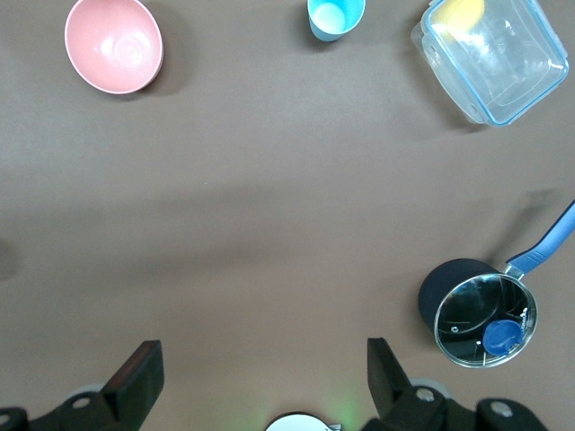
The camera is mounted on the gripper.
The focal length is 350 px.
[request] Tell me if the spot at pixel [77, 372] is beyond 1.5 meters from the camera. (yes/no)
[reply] no
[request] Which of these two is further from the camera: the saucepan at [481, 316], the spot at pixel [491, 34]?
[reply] the saucepan at [481, 316]
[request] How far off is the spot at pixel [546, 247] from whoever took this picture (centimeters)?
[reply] approx. 53.4 centimeters
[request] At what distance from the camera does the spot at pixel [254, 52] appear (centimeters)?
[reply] approx. 54.6 centimeters
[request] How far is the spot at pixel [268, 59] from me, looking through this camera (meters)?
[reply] approx. 0.549 meters
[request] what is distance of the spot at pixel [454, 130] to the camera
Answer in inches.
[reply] approx. 22.7 inches
